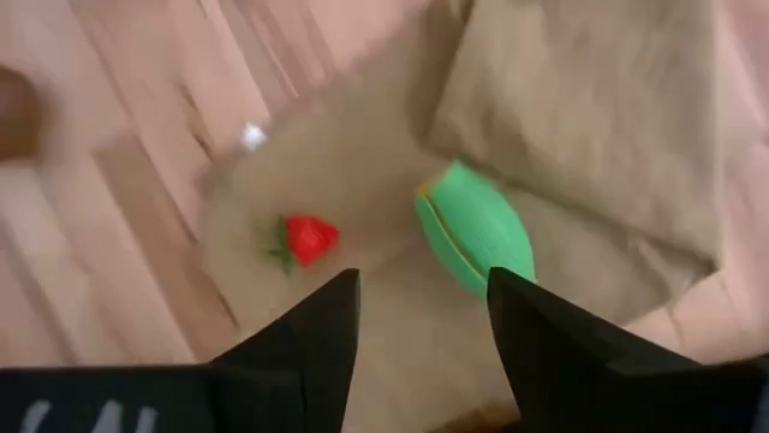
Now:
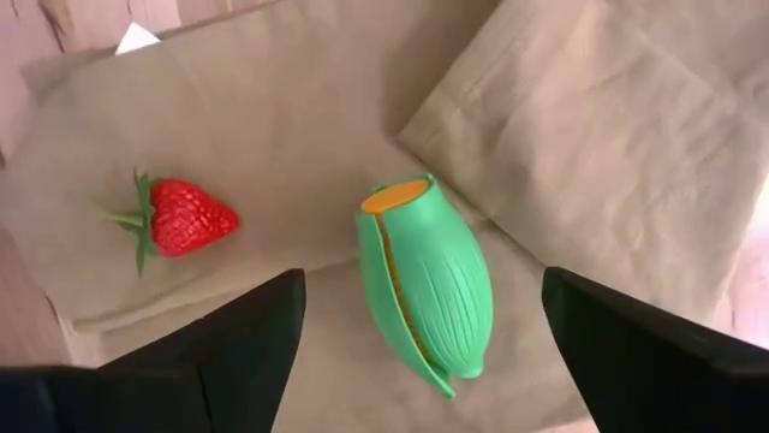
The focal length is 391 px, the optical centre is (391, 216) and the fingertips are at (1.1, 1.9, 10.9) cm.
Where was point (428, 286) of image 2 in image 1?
[477, 237]
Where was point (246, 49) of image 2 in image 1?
[315, 121]
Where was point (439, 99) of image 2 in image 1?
[445, 110]
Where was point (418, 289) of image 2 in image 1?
[470, 239]
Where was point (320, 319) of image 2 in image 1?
[409, 285]
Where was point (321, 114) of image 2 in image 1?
[371, 145]
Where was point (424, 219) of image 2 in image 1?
[455, 185]
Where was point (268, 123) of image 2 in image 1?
[340, 162]
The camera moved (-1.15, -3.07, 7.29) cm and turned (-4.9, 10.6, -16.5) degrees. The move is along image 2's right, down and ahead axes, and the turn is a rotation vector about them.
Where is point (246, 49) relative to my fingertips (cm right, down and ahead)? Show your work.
Same point in image 1: (315, 121)
Lens distortion: small
Corrected for the turn = (315, 121) rotated by (4.9, -10.6, 16.5) degrees = (272, 49)
Disparity in x = 272 − 246 = 26 px
Pixels from centre = 272 − 391 = -119 px
Depth = (focal length × move right − pixels from centre × move ahead) ÷ disparity = (391 × (-1.15) − (-119) × 7.29) ÷ 26 = (-449.65 − (-867.51)) ÷ 26 = 417.86 ÷ 26 = 16.1 cm
Right of the camera = (x − centre x) × depth ÷ focal length = (246 − 391) × 16.1 ÷ 391 = -6.0 cm
Down from the camera = (y − centre y) × depth ÷ focal length = (49 − 216) × 16.1 ÷ 391 = -6.9 cm
Offset = (right, down, depth) − fingertips = (-6.0, -6.9, 16.1) − (1.1, 1.9, 10.9) = (-7.1, -8.8, 5.2) cm
Is that point where the fingertips would close? no
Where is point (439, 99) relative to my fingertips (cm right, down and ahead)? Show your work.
Same point in image 1: (445, 110)
Lens distortion: small
Corrected for the turn = (445, 110) rotated by (4.9, -10.6, 16.5) degrees = (407, 85)
Disparity in x = 407 − 439 = -32 px
Pixels from centre = 407 − 391 = 16 px
Depth = (focal length × move right − pixels from centre × move ahead) ÷ disparity = (391 × (-1.15) − 16 × 7.29) ÷ (-32) = (-449.65 − 116.64) ÷ (-32) = -566.29 ÷ (-32) = 17.7 cm
Right of the camera = (x − centre x) × depth ÷ focal length = (439 − 391) × 17.7 ÷ 391 = 2.2 cm
Down from the camera = (y − centre y) × depth ÷ focal length = (99 − 216) × 17.7 ÷ 391 = -5.3 cm
Offset = (right, down, depth) − fingertips = (2.2, -5.3, 17.7) − (1.1, 1.9, 10.9) = (1.1, -7.2, 6.8) cm
Is that point where the fingertips would close? no
